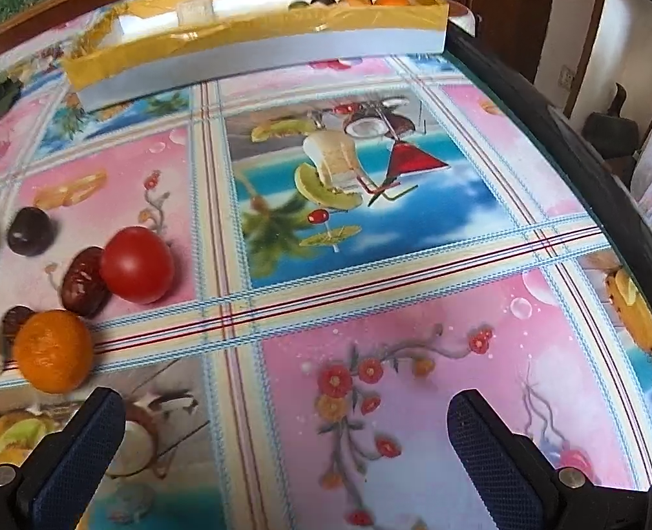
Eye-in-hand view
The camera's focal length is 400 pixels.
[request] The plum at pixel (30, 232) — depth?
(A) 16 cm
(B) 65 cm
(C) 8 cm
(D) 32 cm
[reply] A
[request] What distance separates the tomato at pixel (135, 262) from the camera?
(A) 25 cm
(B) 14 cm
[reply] B
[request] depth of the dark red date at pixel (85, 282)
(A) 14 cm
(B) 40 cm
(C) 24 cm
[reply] A
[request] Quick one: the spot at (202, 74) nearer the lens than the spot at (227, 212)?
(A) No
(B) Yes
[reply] A
